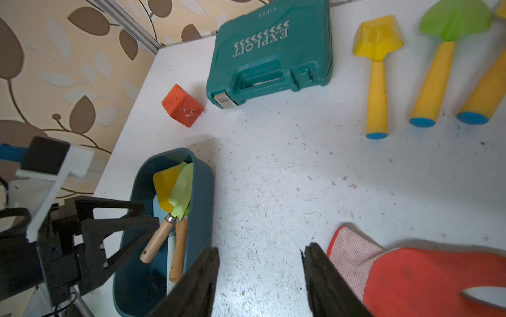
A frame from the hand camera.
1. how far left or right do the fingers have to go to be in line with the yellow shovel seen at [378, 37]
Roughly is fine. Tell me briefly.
Close to 180mm to the right.
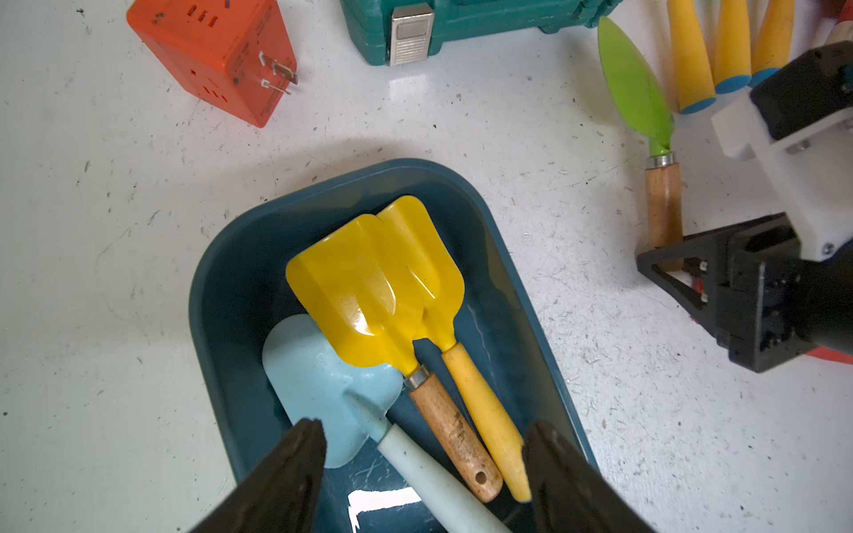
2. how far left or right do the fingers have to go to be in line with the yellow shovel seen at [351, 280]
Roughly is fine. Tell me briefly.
Close to 47mm to the left.
